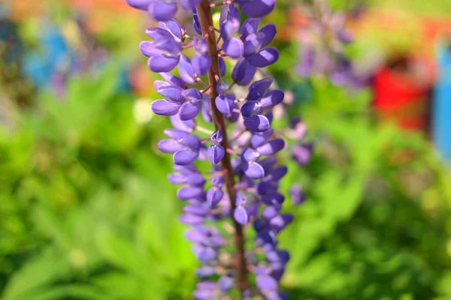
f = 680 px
The straight-line distance between point (249, 37) and the purple petal seen at (264, 58) is 1.2 cm.
Seen from the camera, of point (138, 253) and the purple petal seen at (264, 58) the further one is point (138, 253).
Between point (138, 253) and point (257, 61), the distance is 15.7 cm.
